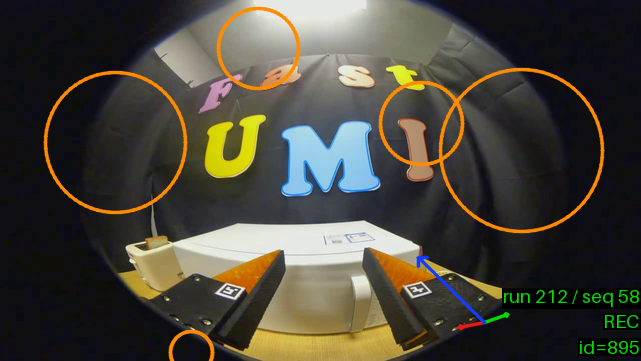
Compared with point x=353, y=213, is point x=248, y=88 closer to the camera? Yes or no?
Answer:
no
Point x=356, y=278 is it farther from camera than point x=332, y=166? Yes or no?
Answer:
no
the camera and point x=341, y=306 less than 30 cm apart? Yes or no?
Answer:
yes
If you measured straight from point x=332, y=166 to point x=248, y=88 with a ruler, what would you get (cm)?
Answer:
66.7 cm
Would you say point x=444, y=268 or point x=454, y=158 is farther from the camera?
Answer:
point x=454, y=158
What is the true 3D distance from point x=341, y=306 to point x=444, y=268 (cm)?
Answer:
47.8 cm
